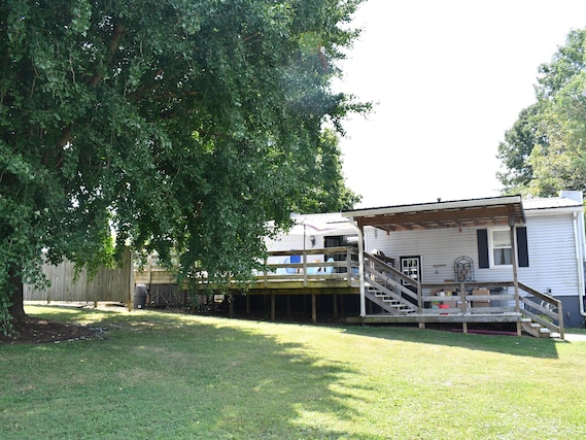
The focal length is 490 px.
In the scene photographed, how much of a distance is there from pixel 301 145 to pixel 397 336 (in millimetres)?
4788

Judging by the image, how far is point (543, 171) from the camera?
108ft

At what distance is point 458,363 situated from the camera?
8082 millimetres

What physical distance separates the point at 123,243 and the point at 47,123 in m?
3.96

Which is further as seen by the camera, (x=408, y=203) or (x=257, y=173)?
(x=408, y=203)

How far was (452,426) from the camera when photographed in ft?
15.8

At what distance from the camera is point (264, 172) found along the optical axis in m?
8.82

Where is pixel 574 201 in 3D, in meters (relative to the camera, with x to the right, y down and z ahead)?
(9.14, -0.60, 16.00)

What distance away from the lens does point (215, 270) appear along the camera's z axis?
8.57 m

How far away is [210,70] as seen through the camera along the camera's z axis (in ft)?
25.6

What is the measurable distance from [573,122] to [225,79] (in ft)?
99.3

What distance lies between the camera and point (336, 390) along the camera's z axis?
615 centimetres

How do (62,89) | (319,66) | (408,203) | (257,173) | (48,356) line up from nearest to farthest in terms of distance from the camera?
(62,89), (48,356), (257,173), (319,66), (408,203)

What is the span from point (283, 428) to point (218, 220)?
14.0ft

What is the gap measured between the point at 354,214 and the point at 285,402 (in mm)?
7968

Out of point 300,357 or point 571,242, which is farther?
point 571,242

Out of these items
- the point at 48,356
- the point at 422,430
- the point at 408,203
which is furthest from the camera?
the point at 408,203

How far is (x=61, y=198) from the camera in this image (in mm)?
6950

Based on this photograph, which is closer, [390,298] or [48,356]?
[48,356]

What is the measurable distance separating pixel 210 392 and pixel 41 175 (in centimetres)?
354

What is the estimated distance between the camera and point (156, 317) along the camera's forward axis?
1321cm

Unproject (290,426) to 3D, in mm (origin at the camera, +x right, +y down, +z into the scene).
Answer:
(-20, 1965, 4715)

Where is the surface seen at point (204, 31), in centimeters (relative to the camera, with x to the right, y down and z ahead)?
(-139, -295, 774)
